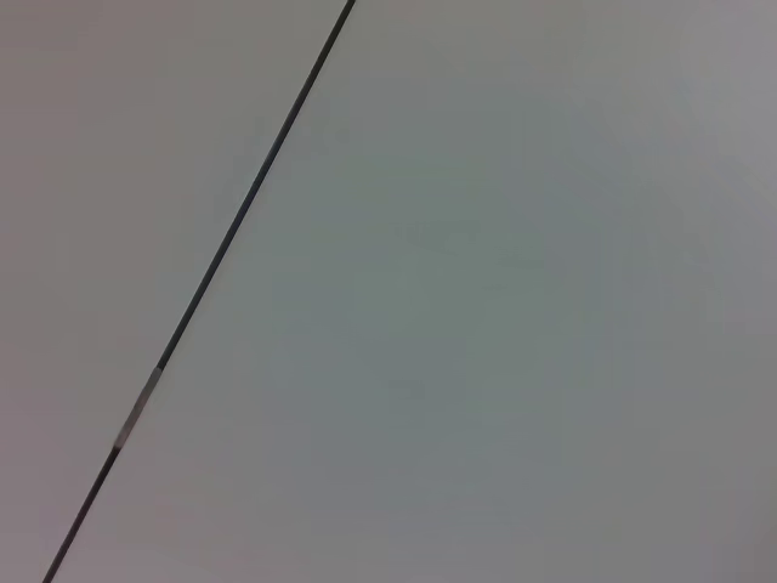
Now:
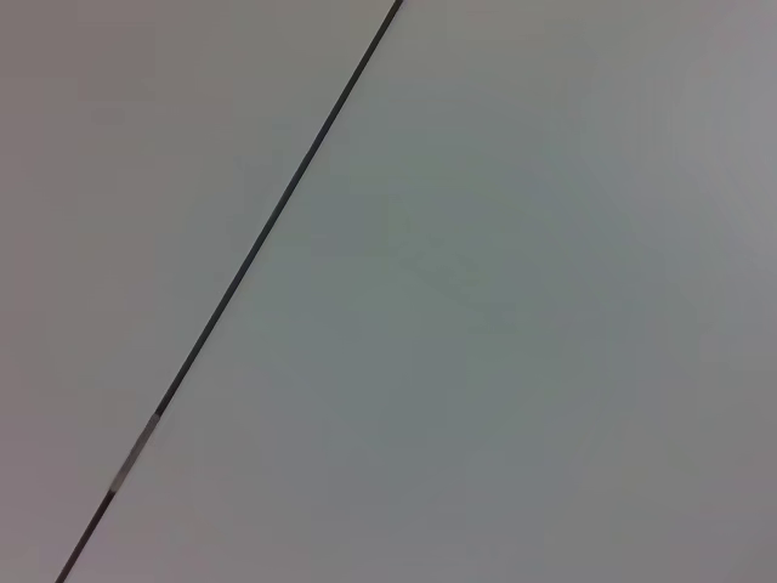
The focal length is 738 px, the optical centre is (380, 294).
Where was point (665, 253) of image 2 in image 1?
[682, 183]
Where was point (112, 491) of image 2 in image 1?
[117, 447]
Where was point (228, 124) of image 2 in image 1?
[217, 62]
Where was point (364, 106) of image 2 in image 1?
[360, 37]
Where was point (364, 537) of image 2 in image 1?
[377, 485]
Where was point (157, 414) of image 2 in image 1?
[159, 368]
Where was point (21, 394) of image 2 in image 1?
[17, 352]
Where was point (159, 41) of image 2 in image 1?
out of view
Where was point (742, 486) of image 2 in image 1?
[764, 421]
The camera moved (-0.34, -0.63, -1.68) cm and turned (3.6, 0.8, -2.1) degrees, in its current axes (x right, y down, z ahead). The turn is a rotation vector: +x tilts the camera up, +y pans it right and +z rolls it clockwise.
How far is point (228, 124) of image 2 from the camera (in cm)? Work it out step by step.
Same point in image 1: (217, 62)
Lens distortion: small
Corrected for the turn = (217, 62) rotated by (-3.6, -0.8, 2.1) degrees = (217, 106)
Shift in y = 106 − 124 = -18 px
Pixels from centre = 106 − 294 = -188 px
Depth = (focal length × move down − pixels from centre × move ahead) / shift = (738 × (-0.63) − (-188) × (-1.68)) / (-18) = (-464.94 − 315.84) / (-18) = -780.78 / (-18) = 43.4 cm
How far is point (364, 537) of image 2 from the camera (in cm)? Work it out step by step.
Same point in image 1: (377, 485)
Lens distortion: small
Corrected for the turn = (377, 485) rotated by (-3.6, -0.8, 2.1) degrees = (359, 535)
Shift in x = 359 − 364 = -5 px, too small to triangulate
Depth ≈ 42.4 cm
